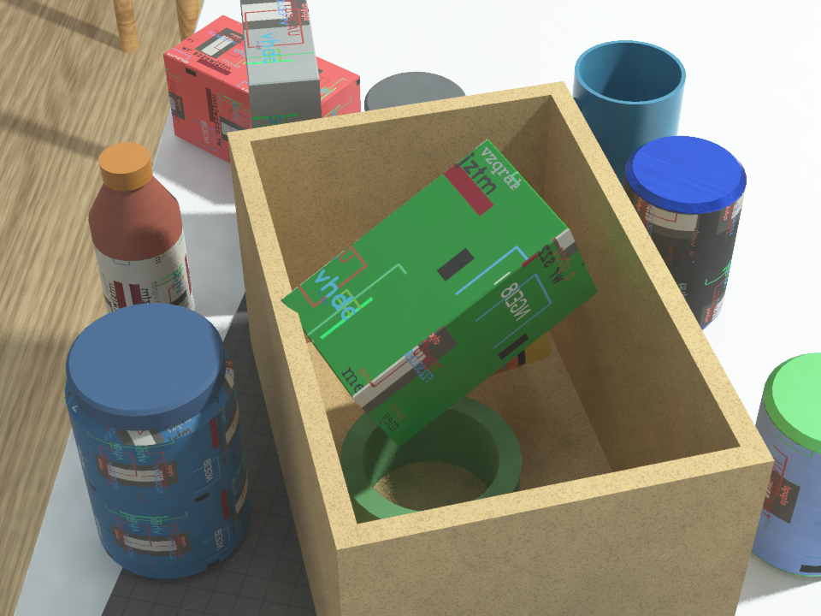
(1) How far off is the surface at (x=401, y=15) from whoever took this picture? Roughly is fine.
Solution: The surface at (x=401, y=15) has a depth from the camera of 1235mm.
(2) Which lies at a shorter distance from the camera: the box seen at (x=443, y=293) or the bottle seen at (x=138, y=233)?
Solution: Looking at the box seen at (x=443, y=293) and the bottle seen at (x=138, y=233), what sits nearer the lens is the box.
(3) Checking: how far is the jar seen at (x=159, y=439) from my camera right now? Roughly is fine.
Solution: The jar seen at (x=159, y=439) appears at a camera distance of 740mm.
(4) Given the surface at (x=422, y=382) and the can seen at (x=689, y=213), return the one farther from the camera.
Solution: For the surface at (x=422, y=382) versus the can seen at (x=689, y=213), the deeper object is the can seen at (x=689, y=213).
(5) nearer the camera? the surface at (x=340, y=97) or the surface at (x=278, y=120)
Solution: In the comparison between the surface at (x=340, y=97) and the surface at (x=278, y=120), the closer to the camera is the surface at (x=278, y=120).
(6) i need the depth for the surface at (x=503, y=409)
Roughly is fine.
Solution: The surface at (x=503, y=409) lies at roughly 910mm from the camera.
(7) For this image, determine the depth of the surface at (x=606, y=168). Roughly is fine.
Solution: In this image, the depth of the surface at (x=606, y=168) is roughly 813mm.
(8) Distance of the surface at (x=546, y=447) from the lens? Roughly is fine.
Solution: The depth of the surface at (x=546, y=447) is 888mm.
